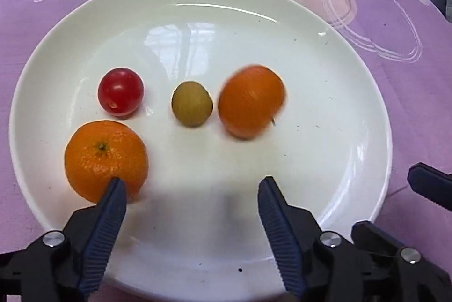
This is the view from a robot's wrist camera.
<question>After a horizontal mirror of the image, is the red cherry tomato seen at 121,91 found to the right or left of the small yellow-green fruit seen at 192,104?</question>
<answer>right</answer>
<question>If the photo were cut along a vertical line running between the small yellow-green fruit seen at 192,104 and the red cherry tomato seen at 121,91, which piece would hold the red cherry tomato seen at 121,91, the right or left one?</question>
<answer>left</answer>
